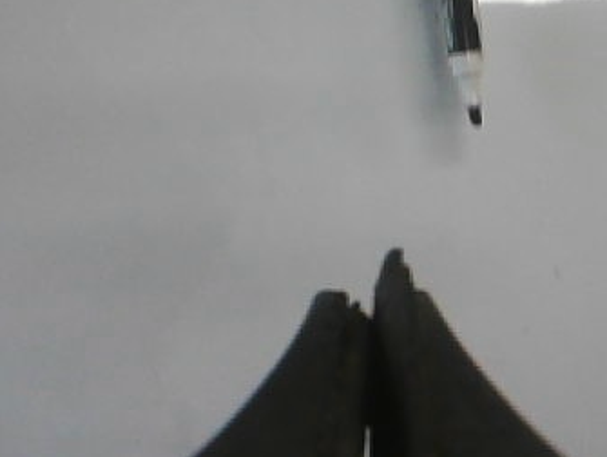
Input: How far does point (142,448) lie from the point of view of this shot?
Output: ~0.423 meters.
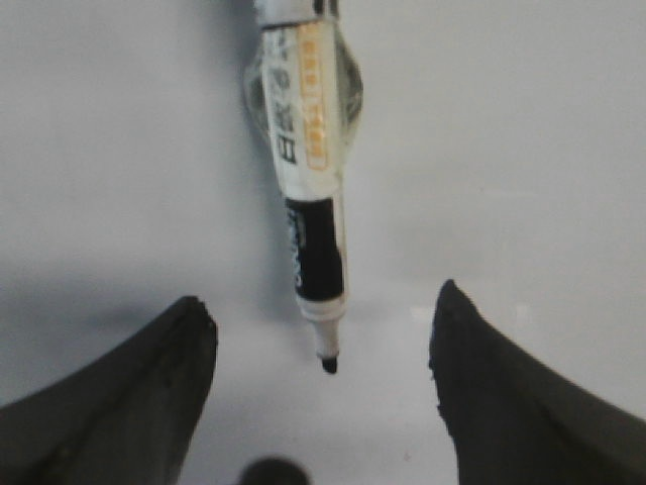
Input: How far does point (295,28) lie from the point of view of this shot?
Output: ~0.108 meters.
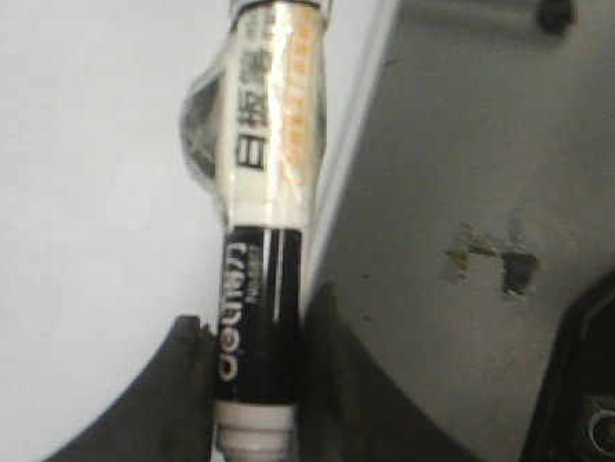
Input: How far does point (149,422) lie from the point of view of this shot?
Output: ~0.083 meters.
